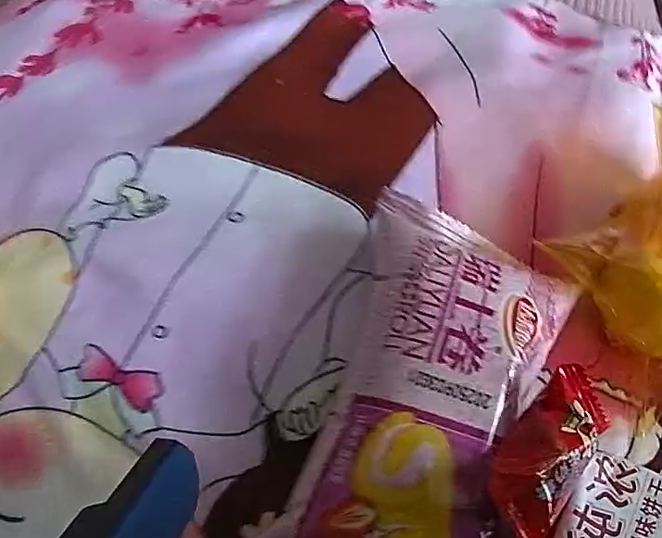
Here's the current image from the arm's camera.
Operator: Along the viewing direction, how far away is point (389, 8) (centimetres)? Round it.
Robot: The depth of point (389, 8) is 25 centimetres.
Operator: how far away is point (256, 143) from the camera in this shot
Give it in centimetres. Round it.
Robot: Seen from the camera, point (256, 143) lies at a depth of 20 centimetres.
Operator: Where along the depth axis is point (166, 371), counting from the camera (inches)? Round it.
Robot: Looking through the camera, point (166, 371) is about 6 inches away.
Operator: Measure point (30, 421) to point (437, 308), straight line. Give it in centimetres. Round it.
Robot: Measured in 3D, the distance from point (30, 421) to point (437, 308) is 12 centimetres.
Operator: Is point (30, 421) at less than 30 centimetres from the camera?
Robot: Yes
